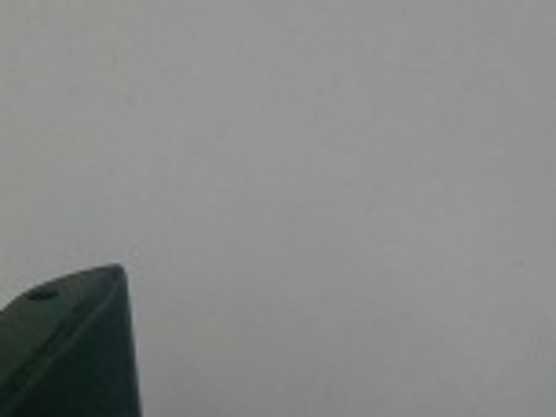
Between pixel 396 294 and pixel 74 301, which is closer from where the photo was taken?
pixel 74 301

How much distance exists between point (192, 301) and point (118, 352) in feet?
0.207

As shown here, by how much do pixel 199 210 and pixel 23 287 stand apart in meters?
0.037

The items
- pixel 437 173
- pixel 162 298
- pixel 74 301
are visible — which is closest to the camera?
pixel 74 301

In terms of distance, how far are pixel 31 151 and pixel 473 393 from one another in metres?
0.105

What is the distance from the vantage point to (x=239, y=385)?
5.73 inches

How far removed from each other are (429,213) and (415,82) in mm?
44

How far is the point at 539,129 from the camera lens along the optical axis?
198mm

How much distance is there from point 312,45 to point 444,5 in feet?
0.149

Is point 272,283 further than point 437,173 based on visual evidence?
No

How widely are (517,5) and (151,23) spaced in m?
0.105

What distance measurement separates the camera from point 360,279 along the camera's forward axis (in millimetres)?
163

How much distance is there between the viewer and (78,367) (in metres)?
0.083

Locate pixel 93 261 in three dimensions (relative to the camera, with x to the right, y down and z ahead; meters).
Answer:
(-0.035, 0.011, 0.161)

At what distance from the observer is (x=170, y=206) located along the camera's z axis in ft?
0.563

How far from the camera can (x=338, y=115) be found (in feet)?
0.636

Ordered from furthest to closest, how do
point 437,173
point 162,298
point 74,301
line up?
point 437,173 > point 162,298 > point 74,301

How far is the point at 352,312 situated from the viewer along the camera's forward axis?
6.20 inches

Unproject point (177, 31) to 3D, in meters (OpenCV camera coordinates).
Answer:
(-0.024, -0.044, 0.208)

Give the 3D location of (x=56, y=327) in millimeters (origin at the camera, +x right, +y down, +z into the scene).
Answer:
(-22, 12, 82)

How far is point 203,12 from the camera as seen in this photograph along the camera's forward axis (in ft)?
0.702

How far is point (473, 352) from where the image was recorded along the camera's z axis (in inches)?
6.02

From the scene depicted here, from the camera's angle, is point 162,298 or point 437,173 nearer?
point 162,298
